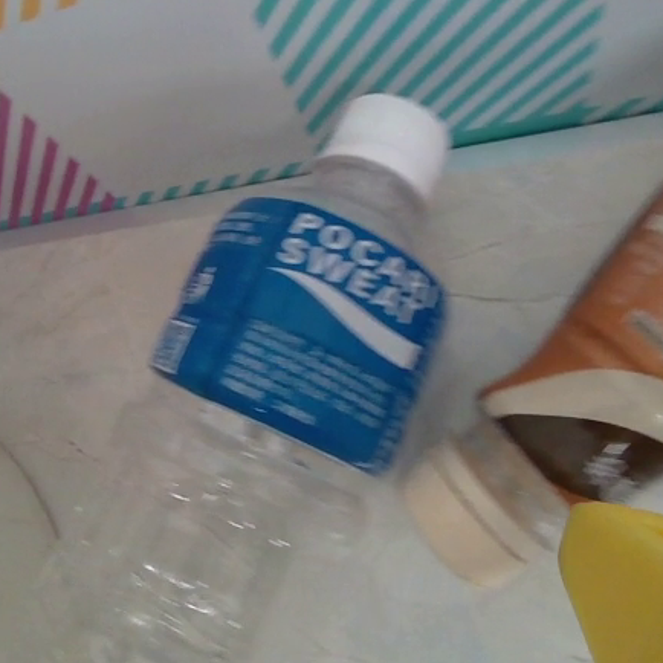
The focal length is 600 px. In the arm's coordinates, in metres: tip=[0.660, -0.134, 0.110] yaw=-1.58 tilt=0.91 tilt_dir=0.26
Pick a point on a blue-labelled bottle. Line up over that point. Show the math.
Blue-labelled bottle: pixel (295, 339)
Where the gripper would land: (354, 552)
Gap right in the picture ≈ 0.003 m
Gap up in the picture ≈ 0.038 m
Picture right, in the arm's axes = (cos(yaw), sin(yaw)) = (cos(-1.58), sin(-1.58)) = (-0.009, -1.000)
Picture up, in the arm's axes = (-sin(yaw), cos(yaw)) = (1.000, -0.009)
Move = gap right × picture right + gap up × picture up = 0.003 × (-0.009, -1.000) + 0.038 × (1.000, -0.009) = (0.038, -0.003) m
New position = tip + move = (0.660, -0.134) + (0.038, -0.003) = (0.698, -0.137) m
Length of the move = √(0.038² + (-0.003)²) = 0.038 m
Lined up before the move (within 0.02 m)? 0.038 ≥ 0.02, so no
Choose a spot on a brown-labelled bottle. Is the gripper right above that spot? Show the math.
Brown-labelled bottle: pixel (631, 355)
Where the gripper would land: (354, 552)
Gap right in the picture ≈ 0.066 m
Gap up in the picture ≈ 0.034 m
Picture right, in the arm's axes = (cos(yaw), sin(yaw)) = (cos(-1.58), sin(-1.58)) = (-0.009, -1.000)
Picture up, in the arm's axes = (-sin(yaw), cos(yaw)) = (1.000, -0.009)
Move = gap right × picture right + gap up × picture up = 0.066 × (-0.009, -1.000) + 0.034 × (1.000, -0.009) = (0.033, -0.066) m
New position = tip + move = (0.660, -0.134) + (0.033, -0.066) = (0.693, -0.200) m
Length of the move = √(0.033² + (-0.066)²) = 0.074 m
Lined up (within 0.02 m)? 0.074 ≥ 0.02, so no
